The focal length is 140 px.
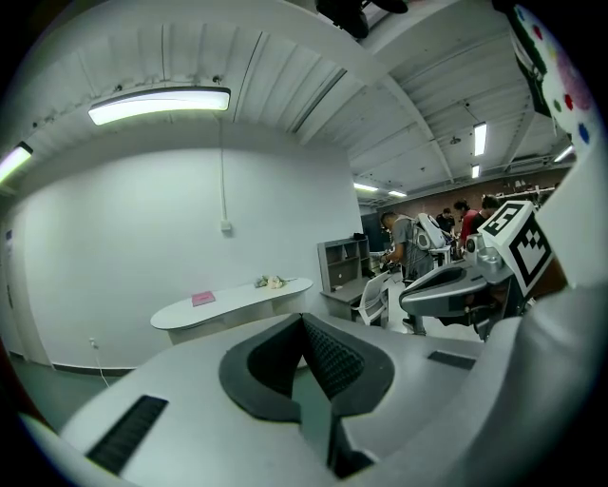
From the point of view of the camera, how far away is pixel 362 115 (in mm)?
1549

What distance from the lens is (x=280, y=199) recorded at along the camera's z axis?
61.23 inches

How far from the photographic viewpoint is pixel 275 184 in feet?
5.035

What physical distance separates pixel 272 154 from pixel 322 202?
2.891 ft

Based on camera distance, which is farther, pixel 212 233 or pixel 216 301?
pixel 212 233

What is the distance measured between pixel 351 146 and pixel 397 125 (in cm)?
89.6

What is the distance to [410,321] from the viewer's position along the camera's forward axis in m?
1.483

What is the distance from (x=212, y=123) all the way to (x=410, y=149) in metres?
3.555

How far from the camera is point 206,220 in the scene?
1.147 m

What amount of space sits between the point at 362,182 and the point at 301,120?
2.794m

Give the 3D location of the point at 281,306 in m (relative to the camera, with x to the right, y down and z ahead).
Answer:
(-0.164, 0.480, 1.033)

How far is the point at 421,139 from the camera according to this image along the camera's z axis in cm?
190.0

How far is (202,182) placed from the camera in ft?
3.704

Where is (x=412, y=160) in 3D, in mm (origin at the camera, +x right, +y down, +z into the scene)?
(2665, -2040, 2684)

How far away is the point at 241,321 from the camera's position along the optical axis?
47.77 inches

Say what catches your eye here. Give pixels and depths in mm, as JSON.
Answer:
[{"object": "table", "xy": [230, 303], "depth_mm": 840}]

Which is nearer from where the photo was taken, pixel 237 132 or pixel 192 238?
pixel 192 238

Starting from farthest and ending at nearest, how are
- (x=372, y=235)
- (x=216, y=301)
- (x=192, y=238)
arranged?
1. (x=372, y=235)
2. (x=192, y=238)
3. (x=216, y=301)
